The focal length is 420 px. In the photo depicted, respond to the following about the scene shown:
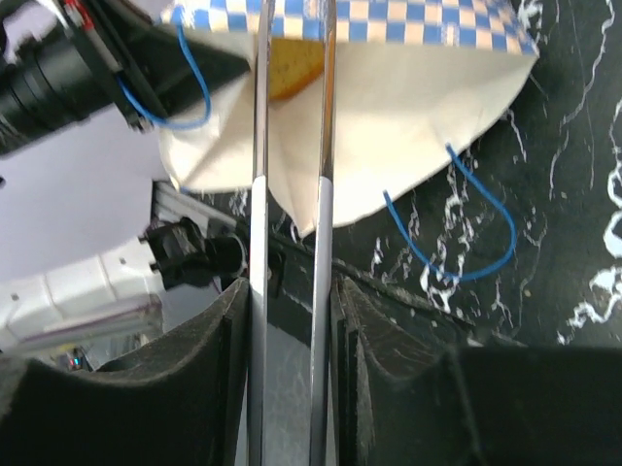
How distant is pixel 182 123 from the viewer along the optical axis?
0.345 meters

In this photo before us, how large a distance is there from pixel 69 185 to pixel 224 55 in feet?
1.830

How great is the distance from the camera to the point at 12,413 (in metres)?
0.033

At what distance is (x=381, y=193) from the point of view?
39.8 cm

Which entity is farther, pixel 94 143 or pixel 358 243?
pixel 94 143

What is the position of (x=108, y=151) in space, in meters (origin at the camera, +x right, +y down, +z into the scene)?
(-0.372, -0.149, 0.776)

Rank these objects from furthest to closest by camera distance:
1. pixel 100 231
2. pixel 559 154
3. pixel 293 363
pixel 100 231
pixel 293 363
pixel 559 154

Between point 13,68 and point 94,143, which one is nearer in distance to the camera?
point 13,68

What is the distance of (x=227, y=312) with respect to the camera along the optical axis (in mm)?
107

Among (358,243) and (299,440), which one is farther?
(299,440)

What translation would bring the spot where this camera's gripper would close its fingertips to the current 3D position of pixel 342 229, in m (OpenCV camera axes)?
(0.045, -0.023, 0.357)

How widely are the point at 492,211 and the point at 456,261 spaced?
60 millimetres

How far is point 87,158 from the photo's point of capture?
75.7 cm

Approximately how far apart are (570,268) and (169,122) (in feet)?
1.119

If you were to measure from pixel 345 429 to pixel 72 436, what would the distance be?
0.076 metres

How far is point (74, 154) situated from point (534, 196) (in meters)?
0.723

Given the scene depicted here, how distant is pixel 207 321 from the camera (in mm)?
100

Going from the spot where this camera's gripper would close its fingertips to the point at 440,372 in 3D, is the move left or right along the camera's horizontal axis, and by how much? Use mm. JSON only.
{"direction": "right", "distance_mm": 19}

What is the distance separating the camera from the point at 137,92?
0.312m

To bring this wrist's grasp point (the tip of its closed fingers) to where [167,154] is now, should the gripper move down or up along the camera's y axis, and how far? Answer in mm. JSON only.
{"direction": "up", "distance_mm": 86}

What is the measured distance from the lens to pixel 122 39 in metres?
0.292

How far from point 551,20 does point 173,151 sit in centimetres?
32.6

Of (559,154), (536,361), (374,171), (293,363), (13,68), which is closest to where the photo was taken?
(536,361)

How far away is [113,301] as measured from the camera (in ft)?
1.732

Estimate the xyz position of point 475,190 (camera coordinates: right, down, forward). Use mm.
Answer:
(151, -39, 385)

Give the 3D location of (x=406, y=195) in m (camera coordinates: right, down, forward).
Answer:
(0.100, -0.039, 0.439)

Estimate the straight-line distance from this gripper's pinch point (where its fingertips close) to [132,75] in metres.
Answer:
0.235
